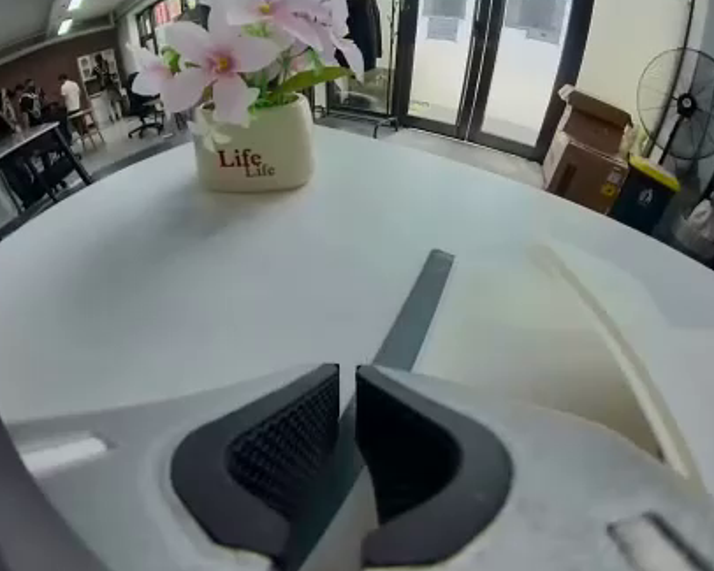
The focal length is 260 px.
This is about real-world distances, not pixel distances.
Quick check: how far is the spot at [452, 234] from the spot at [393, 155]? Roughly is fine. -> 16 cm
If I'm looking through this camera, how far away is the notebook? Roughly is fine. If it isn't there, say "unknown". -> unknown
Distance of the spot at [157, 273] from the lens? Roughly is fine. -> 16 cm
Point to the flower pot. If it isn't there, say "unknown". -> [257, 151]
